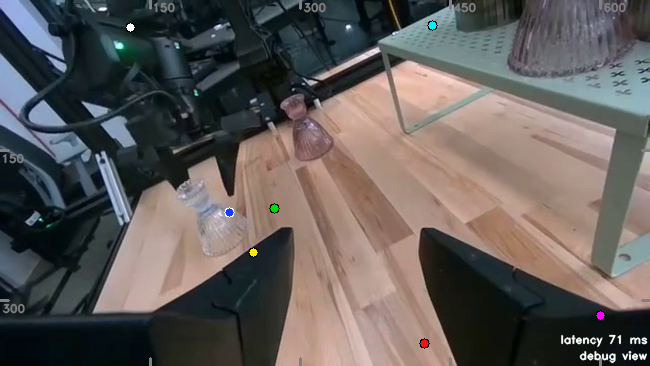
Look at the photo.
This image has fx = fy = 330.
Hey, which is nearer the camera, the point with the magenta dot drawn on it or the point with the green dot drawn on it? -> The point with the magenta dot drawn on it.
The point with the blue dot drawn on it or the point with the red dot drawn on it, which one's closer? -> The point with the red dot drawn on it.
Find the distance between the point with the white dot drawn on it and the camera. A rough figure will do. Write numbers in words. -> Three hundred fifty-eight millimetres.
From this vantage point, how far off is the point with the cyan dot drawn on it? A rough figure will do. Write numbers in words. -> Three hundred eighty-eight millimetres.
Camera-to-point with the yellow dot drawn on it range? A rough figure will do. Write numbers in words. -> Eighty-four millimetres.
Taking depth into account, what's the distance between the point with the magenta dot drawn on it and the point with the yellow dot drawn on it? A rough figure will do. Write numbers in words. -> Sixty-nine millimetres.
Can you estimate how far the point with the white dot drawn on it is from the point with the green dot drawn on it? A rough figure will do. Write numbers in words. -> Two hundred seventy-two millimetres.
